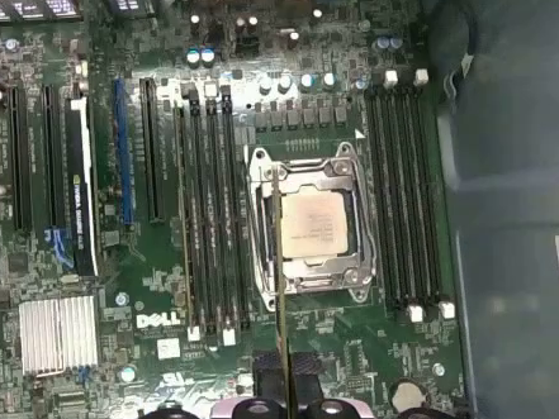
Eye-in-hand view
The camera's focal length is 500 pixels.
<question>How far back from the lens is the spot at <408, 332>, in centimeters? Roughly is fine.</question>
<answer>33 centimeters</answer>
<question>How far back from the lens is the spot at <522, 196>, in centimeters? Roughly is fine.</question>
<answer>26 centimeters</answer>
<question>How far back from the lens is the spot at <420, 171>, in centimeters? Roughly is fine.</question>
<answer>33 centimeters</answer>
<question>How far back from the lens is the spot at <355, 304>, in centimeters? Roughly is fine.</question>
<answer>33 centimeters</answer>
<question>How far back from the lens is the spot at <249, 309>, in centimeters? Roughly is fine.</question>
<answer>32 centimeters</answer>
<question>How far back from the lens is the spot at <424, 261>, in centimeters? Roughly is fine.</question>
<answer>33 centimeters</answer>
